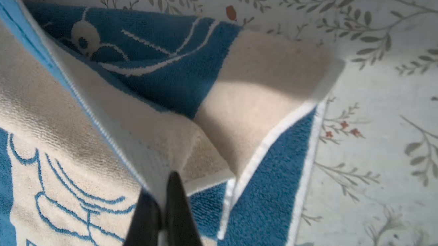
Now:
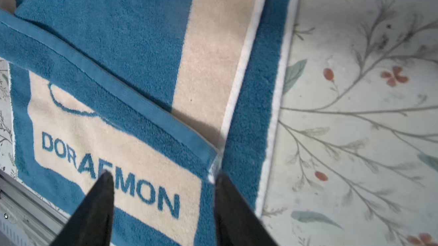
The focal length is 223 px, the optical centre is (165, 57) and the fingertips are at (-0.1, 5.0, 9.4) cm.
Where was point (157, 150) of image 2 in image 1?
out of view
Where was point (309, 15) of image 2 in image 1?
[316, 204]
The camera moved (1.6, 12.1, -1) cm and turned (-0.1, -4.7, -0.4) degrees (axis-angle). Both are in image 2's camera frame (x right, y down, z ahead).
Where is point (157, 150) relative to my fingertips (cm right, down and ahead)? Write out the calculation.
Match in image 1: out of view, so can't triangulate
Depth: about 20.5 cm
Right of the camera: about -0.7 cm
Down from the camera: about 8.0 cm
From the fingertips = (right, down, depth) - fingertips = (-0.7, 8.0, 20.5) - (-0.1, 5.0, 9.4) = (-0.6, 3.0, 11.1) cm
Is that point where the fingertips would close? no
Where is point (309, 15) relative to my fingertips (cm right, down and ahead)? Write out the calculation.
Match in image 1: (316, 204)
Lens distortion: small
Corrected for the turn = (316, 204) rotated by (0.1, 4.7, 0.4) degrees = (343, 214)
Disparity in y = 214 - 15 = 199 px
Pixels from centre = 214 - 57 = 157 px
Depth = (focal length * move down - pixels from centre * move ahead) / disparity = (223 * 12.1 - 157 * (-1)) / 199 = (2698.3 - (-157)) / 199 = 2855.3 / 199 = 14.3 cm
Right of the camera: about 9.3 cm
Down from the camera: about -2.6 cm
From the fingertips = (right, down, depth) - fingertips = (9.3, -2.6, 14.3) - (-0.1, 5.0, 9.4) = (9.4, -7.6, 4.9) cm
Is that point where the fingertips would close? no
